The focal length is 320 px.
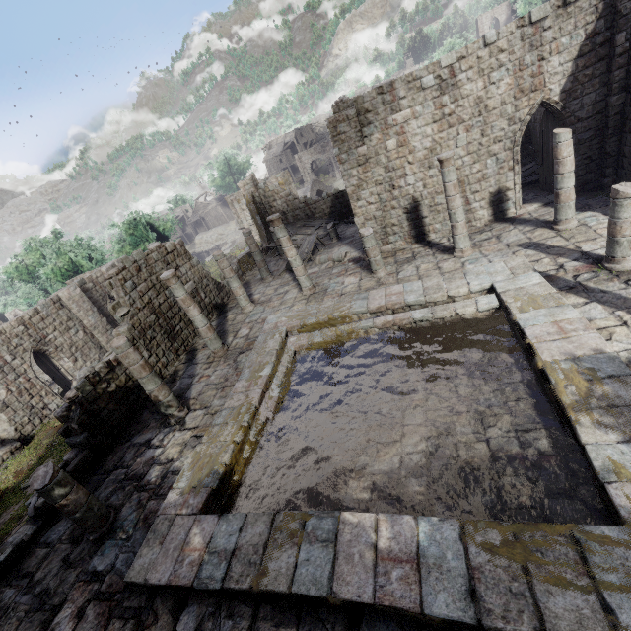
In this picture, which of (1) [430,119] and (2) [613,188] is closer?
(2) [613,188]

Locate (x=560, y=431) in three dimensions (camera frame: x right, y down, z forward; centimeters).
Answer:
(470, 222, 606)

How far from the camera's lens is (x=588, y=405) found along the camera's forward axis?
5684 mm

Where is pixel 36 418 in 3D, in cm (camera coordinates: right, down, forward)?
(-1676, 620, 1898)

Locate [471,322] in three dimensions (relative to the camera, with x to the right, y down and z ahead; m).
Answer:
(4.77, 0.23, 9.62)

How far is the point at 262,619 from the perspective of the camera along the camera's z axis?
16.7 feet

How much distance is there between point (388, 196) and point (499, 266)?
6467mm

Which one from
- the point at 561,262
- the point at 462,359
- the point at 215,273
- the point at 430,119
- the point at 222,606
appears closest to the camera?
the point at 222,606

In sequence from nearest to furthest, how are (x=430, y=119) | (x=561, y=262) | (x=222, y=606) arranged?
(x=222, y=606)
(x=561, y=262)
(x=430, y=119)

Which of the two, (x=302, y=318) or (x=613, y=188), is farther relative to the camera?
(x=302, y=318)

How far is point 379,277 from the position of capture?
13.9m

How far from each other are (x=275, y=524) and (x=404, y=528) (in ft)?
8.01

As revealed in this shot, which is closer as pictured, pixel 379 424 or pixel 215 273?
pixel 379 424

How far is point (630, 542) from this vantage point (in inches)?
159

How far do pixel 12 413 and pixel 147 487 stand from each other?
15733 millimetres

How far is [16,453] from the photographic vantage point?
1728cm

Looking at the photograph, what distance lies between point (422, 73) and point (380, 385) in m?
12.1

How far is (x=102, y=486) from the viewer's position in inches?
373

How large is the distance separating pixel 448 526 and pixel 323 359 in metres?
6.53

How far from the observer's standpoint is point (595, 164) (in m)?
12.7

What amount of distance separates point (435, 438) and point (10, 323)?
79.4 feet

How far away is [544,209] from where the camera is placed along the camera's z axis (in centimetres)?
1345

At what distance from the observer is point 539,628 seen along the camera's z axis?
3713 millimetres
